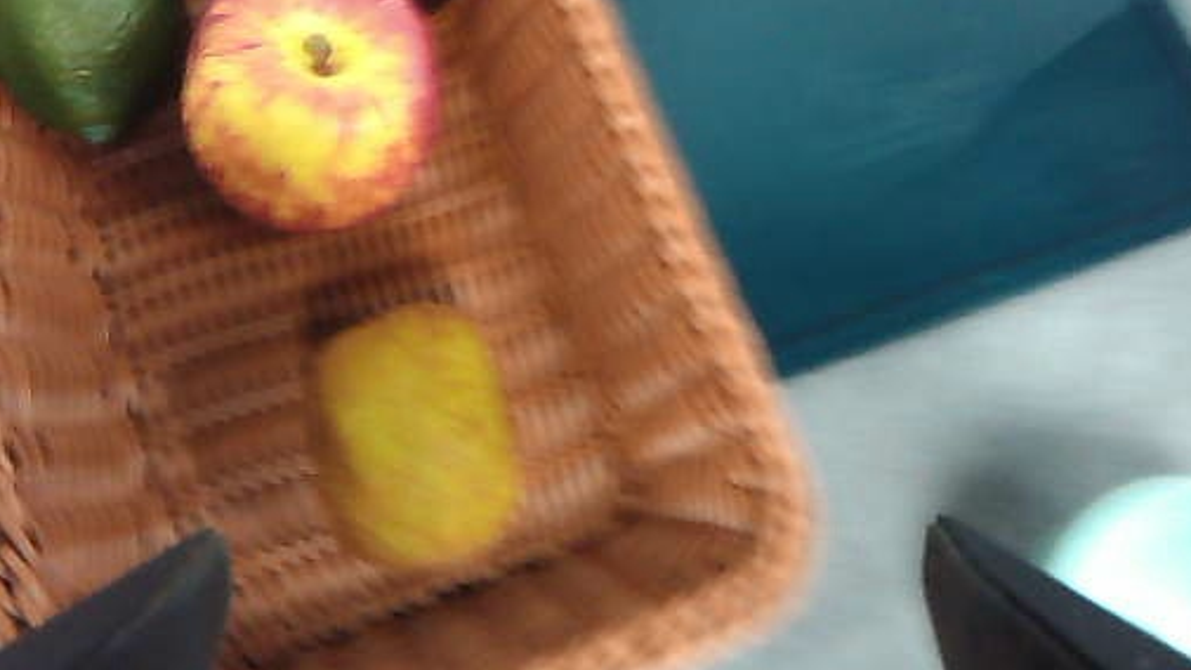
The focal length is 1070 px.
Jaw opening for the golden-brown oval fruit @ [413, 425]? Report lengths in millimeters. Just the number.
49

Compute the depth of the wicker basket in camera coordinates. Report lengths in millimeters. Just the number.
314

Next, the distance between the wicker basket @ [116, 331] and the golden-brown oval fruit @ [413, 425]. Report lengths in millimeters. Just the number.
104

